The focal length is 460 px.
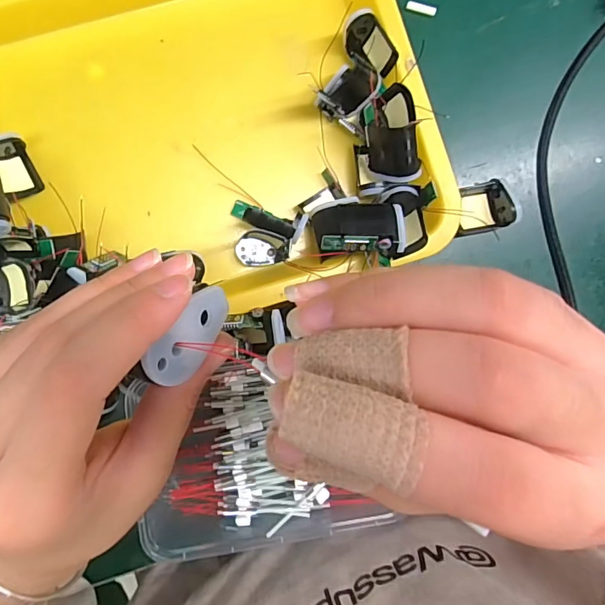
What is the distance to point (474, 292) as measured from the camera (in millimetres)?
103

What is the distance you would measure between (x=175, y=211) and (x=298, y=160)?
99mm

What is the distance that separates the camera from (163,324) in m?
0.12

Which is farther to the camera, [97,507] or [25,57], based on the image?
[25,57]

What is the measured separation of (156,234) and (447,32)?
27.5 cm

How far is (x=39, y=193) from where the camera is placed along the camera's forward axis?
0.30 m

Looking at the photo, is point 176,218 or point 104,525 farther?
point 176,218

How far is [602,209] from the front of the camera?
1.280 ft

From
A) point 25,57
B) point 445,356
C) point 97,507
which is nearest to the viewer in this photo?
point 445,356

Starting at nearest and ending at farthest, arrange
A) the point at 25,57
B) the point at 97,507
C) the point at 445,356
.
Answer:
the point at 445,356 < the point at 97,507 < the point at 25,57

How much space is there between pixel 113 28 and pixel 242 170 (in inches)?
5.69

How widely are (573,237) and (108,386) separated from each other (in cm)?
38.7

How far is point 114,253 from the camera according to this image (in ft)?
1.03

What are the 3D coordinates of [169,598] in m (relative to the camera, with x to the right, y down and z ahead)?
(-0.092, 0.198, 0.326)

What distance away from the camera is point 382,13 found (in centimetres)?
31.9

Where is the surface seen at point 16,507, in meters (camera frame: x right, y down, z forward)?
(-0.069, 0.049, 0.109)

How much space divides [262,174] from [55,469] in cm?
26.6

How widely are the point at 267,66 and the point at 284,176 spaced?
8.3 cm

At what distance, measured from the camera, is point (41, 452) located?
0.352 feet

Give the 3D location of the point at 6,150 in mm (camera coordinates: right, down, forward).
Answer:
(-209, -106, 292)

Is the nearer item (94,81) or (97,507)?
(97,507)

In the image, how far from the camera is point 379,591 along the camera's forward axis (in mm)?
262

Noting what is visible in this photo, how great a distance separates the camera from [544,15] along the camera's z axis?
1.220 ft
